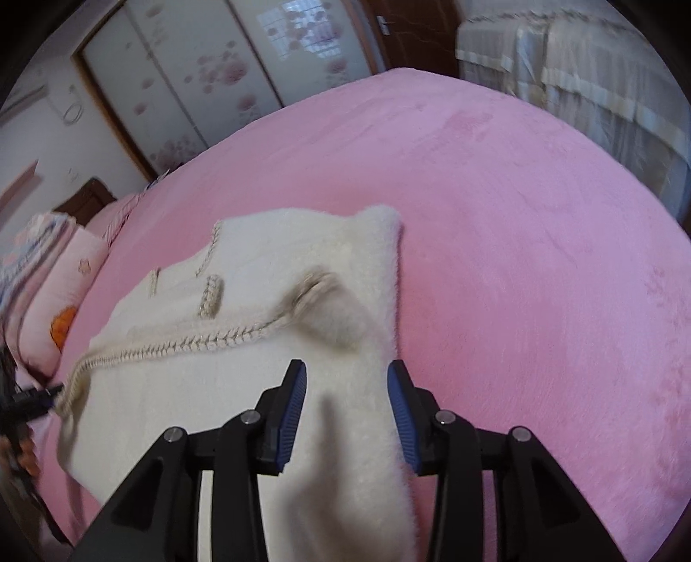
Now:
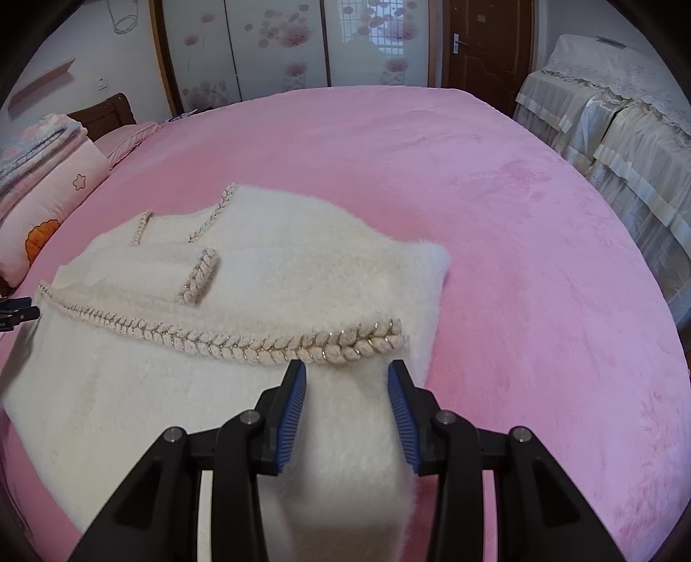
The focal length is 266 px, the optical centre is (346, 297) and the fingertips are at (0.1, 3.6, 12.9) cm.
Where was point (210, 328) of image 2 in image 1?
[224, 328]
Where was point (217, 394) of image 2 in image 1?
[237, 376]
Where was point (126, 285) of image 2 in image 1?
[154, 323]
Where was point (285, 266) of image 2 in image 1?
[271, 267]
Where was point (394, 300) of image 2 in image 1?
[354, 258]
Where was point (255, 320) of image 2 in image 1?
[256, 311]
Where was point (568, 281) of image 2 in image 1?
[520, 195]
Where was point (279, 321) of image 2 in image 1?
[273, 304]
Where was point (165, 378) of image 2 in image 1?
[198, 376]
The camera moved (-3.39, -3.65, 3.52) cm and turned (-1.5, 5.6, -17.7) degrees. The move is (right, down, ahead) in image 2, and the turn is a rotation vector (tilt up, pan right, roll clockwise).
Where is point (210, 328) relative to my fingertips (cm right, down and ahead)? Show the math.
In image 1: (224, 328)
Lens distortion: too large to triangulate
Depth: about 16.3 cm
Right of the camera: about -9.2 cm
Down from the camera: about 2.1 cm
Offset = (right, down, depth) - fingertips = (-9.2, 2.1, 16.3) - (0.1, 3.6, 12.9) = (-9.3, -1.5, 3.4) cm
Between the fingers? no
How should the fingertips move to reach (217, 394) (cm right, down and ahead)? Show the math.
In image 1: (237, 376)
Lens distortion: too large to triangulate
Depth: about 13.6 cm
Right of the camera: about -7.6 cm
Down from the camera: about 5.7 cm
Offset = (right, down, depth) - fingertips = (-7.6, 5.7, 13.6) - (0.1, 3.6, 12.9) = (-7.7, 2.1, 0.7) cm
Between the fingers? no
